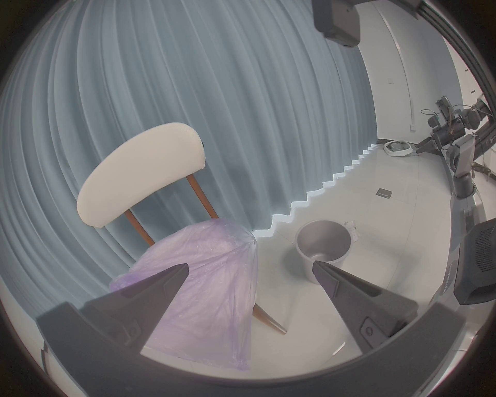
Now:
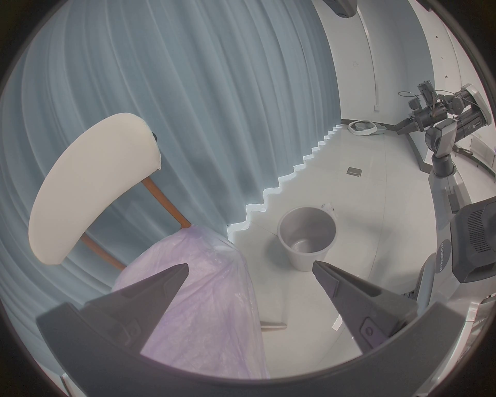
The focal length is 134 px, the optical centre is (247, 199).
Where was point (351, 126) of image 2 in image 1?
[387, 146]
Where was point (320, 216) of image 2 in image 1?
[337, 230]
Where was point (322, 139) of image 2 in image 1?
[356, 158]
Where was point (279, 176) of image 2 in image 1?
[308, 191]
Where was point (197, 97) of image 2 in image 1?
[238, 113]
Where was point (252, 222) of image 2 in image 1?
[276, 231]
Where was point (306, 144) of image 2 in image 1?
[338, 161]
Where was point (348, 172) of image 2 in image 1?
[378, 193]
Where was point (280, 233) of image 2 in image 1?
[297, 240]
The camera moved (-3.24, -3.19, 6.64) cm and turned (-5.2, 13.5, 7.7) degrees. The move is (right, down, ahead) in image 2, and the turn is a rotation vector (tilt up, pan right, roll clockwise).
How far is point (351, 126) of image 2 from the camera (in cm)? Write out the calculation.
In image 1: (387, 146)
Lens distortion: too large to triangulate
Depth ≈ 152.1 cm
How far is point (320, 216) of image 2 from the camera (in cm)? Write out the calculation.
In image 1: (337, 230)
Lens distortion: too large to triangulate
Depth ≈ 52.2 cm
